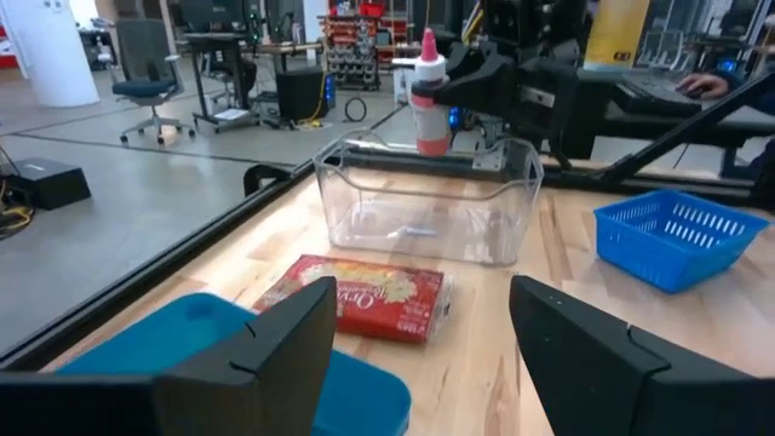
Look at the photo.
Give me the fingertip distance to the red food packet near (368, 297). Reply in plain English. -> The red food packet near (368, 297) is located 25.1 centimeters from the end effector's fingertips.
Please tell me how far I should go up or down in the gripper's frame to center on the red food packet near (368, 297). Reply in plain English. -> For the arm to point straight at the red food packet near (368, 297), its up/down shift in the gripper's frame is 12.9 centimeters down.
